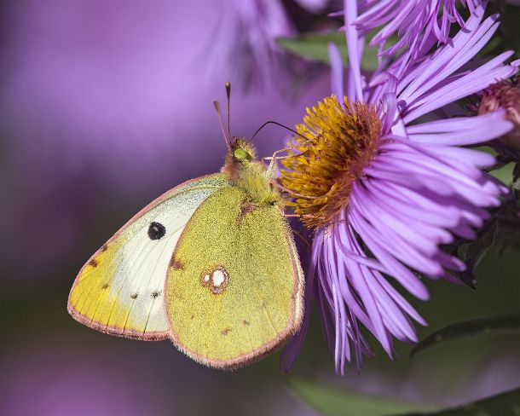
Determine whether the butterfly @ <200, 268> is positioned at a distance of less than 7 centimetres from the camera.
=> no
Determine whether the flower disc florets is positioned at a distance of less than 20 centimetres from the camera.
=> yes
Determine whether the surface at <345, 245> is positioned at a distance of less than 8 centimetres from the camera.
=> no
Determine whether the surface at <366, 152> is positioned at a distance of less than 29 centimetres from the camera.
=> yes
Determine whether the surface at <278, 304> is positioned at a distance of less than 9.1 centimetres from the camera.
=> no
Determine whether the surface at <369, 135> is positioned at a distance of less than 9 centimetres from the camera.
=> no
